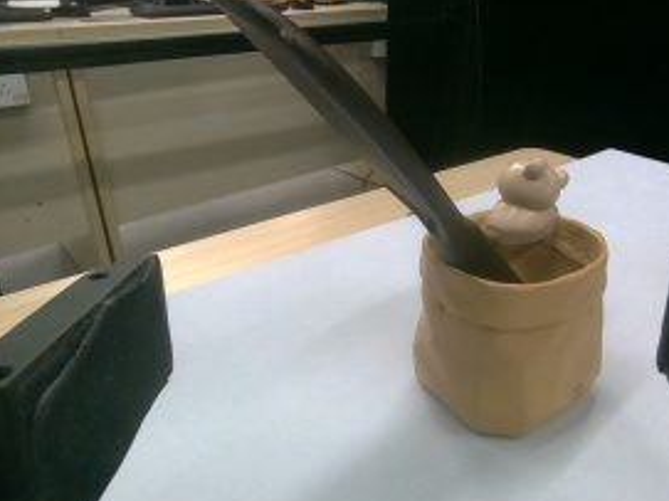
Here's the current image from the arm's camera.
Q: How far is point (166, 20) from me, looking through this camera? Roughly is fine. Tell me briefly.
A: Depth: 51 inches.
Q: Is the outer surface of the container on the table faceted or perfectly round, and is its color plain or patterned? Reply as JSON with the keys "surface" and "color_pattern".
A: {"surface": "faceted", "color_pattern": "plain"}
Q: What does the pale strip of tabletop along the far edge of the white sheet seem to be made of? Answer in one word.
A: Wood
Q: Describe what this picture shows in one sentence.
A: A tan pot with a small bear figure on its rim and a long dark tool leaning in it stands on a white surface, with dark gripper jaws at the edges of the view.
